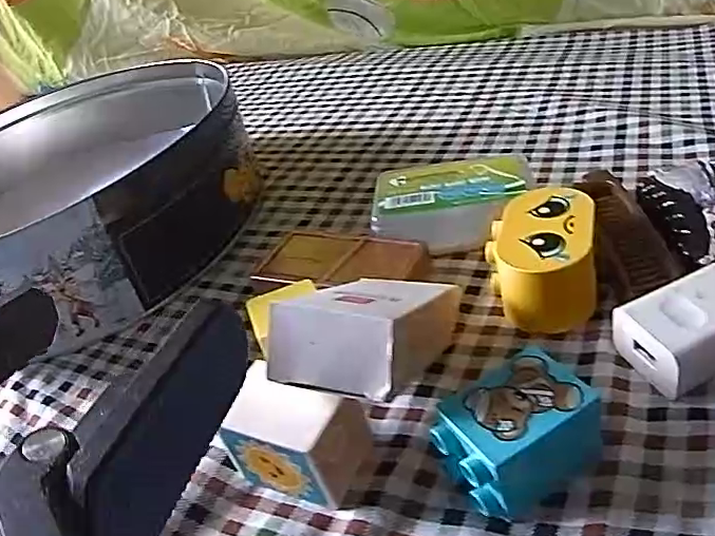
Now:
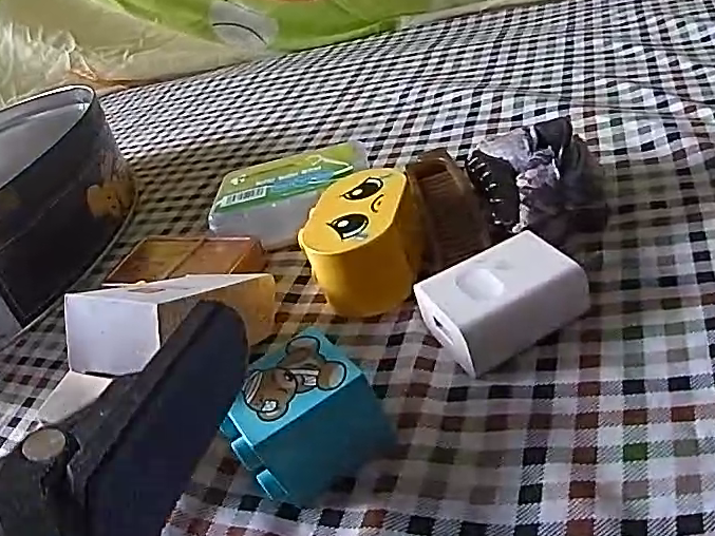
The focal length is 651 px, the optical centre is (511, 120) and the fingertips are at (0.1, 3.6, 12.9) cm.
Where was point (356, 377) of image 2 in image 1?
[593, 399]
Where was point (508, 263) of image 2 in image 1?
[704, 293]
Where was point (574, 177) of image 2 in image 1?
out of view
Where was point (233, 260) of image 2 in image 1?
[406, 265]
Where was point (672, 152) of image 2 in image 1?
out of view
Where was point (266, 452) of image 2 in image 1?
[504, 470]
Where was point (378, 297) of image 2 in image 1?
[565, 315]
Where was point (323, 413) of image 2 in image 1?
[562, 433]
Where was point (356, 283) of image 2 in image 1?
[549, 301]
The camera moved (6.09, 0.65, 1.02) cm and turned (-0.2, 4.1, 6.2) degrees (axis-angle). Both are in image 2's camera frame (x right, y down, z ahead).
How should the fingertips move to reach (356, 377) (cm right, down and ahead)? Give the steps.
Match in image 1: (593, 399)
Lens distortion: too large to triangulate
Estimated depth ~ 16.2 cm
Right of the camera ~ -4.2 cm
Down from the camera ~ 6.9 cm
Offset = (right, down, depth) - fingertips = (-4.2, 6.9, 16.2) - (0.1, 3.6, 12.9) = (-4.3, 3.3, 3.3) cm
Would the fingertips close on that exact spot? no
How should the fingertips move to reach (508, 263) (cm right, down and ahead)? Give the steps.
Match in image 1: (704, 293)
Lens distortion: too large to triangulate
Estimated depth ~ 21.4 cm
Right of the camera = (x - centre x) * depth / focal length = (508 - 511) * 21.4 / 651 = -0.1 cm
Down from the camera = (y - centre y) * depth / focal length = (263 - 120) * 21.4 / 651 = 4.7 cm
Offset = (right, down, depth) - fingertips = (-0.1, 4.7, 21.4) - (0.1, 3.6, 12.9) = (-0.2, 1.1, 8.5) cm
Would the fingertips close on that exact spot? no
